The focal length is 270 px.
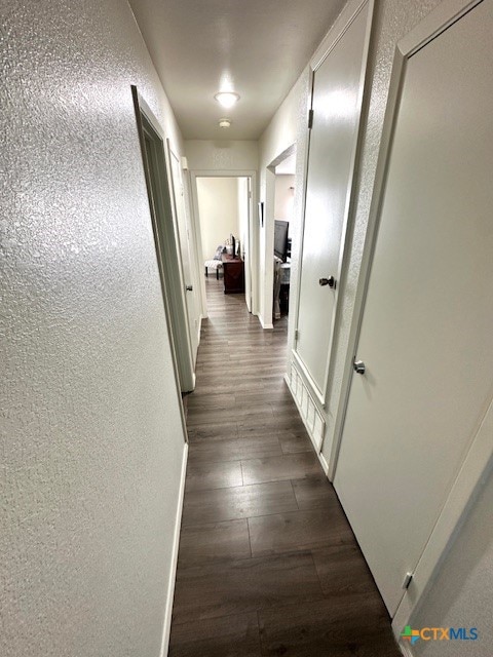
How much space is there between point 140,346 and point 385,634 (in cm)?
150

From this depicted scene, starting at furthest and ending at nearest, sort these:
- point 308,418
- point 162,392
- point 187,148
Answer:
point 187,148
point 308,418
point 162,392

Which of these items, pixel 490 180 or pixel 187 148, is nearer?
pixel 490 180

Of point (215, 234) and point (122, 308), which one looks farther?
point (215, 234)

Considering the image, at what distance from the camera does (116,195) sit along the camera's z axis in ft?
2.69

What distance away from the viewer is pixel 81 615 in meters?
0.51

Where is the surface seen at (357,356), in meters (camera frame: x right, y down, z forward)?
(0.52, 0.13, 1.27)

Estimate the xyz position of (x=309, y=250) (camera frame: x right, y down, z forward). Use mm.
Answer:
(431, -529, 1841)

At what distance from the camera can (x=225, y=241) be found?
6609mm

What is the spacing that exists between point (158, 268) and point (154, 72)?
120 centimetres

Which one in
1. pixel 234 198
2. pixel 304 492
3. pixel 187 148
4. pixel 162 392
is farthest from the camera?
pixel 234 198

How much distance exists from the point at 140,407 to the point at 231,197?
6.29m

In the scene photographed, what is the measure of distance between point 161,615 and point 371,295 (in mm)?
1519

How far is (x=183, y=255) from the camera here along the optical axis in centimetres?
237

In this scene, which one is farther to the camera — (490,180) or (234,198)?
(234,198)

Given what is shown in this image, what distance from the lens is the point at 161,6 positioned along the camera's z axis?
112 cm

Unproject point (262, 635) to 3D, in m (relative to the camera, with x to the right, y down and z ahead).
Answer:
(0.06, 1.25, 1.09)

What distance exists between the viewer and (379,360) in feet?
3.59

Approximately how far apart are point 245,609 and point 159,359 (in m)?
1.15

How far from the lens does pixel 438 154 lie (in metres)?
0.76

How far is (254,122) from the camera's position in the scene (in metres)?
2.73

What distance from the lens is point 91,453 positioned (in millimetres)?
588

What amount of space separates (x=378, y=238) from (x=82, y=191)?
999 mm
